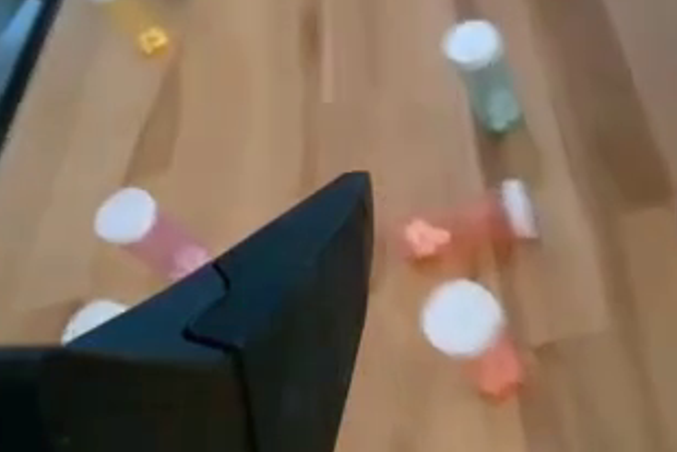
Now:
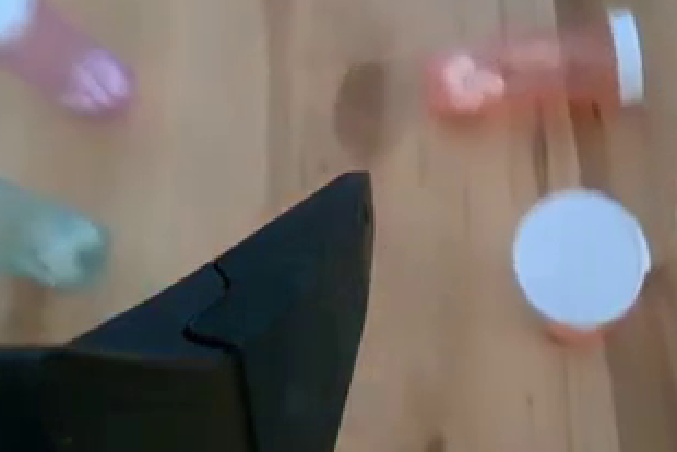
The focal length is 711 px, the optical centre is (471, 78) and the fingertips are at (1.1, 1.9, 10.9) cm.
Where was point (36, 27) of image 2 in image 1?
[158, 229]
